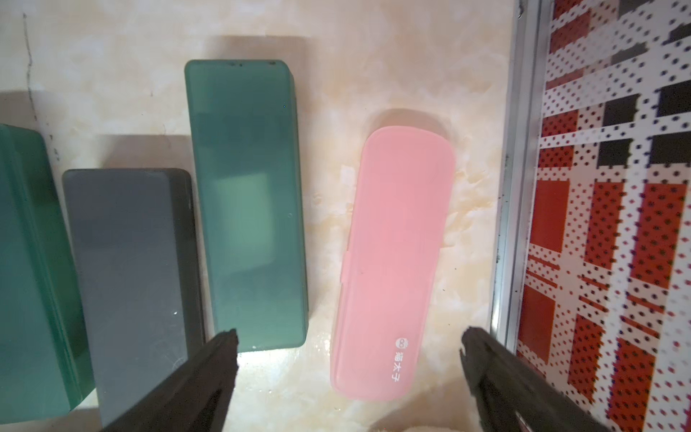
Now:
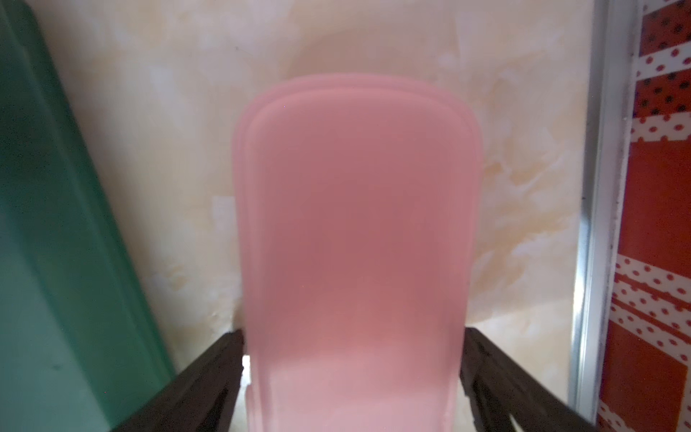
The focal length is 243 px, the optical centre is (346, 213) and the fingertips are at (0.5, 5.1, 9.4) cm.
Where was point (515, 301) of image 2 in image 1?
[466, 239]
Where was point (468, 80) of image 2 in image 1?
[453, 136]
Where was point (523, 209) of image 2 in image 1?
[472, 194]
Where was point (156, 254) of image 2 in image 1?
[311, 187]
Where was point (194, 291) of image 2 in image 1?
[323, 207]
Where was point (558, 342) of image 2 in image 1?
[485, 265]
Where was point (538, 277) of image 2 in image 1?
[477, 229]
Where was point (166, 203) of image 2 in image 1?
[322, 165]
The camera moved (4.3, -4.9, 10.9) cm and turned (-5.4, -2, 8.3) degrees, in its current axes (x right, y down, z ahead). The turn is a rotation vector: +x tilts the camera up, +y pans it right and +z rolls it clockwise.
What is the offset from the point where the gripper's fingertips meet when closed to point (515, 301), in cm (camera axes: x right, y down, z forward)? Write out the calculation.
Same point in image 1: (466, 239)
Lens distortion: small
Corrected for the turn = (466, 239) rotated by (5.4, 2, -8.3) degrees = (477, 198)
Shift in y = 198 - 301 = -103 px
Pixels from centre = 198 - 213 = -15 px
Depth = (focal length × move down - pixels from centre × move ahead) / shift = (243 × (-4.9) - (-15) × 10.9) / (-103) = (-1190.7 - (-163.5)) / (-103) = -1027.2 / (-103) = 10.0 cm
Right of the camera ≈ 7.0 cm
Down from the camera ≈ 3.4 cm
From the fingertips = (right, down, depth) - fingertips = (7.0, 3.4, 10.0) - (0.5, 5.1, 9.4) = (6.5, -1.7, 0.6) cm
Would the fingertips close on that exact spot? no
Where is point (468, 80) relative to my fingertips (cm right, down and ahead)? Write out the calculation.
Same point in image 1: (453, 136)
Lens distortion: small
Corrected for the turn = (453, 136) rotated by (5.4, 2, -8.3) degrees = (453, 92)
Shift in x = 453 - 468 = -15 px
Pixels from centre = 453 - 346 = 107 px
Depth = (focal length × move right - pixels from centre × move ahead) / shift = (243 × 4.3 - 107 × 10.9) / (-15) = (1044.9 - 1166.3) / (-15) = -121.4 / (-15) = 8.1 cm
Right of the camera ≈ 4.1 cm
Down from the camera ≈ -4.1 cm
From the fingertips = (right, down, depth) - fingertips = (4.1, -4.1, 8.1) - (0.5, 5.1, 9.4) = (3.6, -9.2, -1.3) cm
Would the fingertips close on that exact spot? no
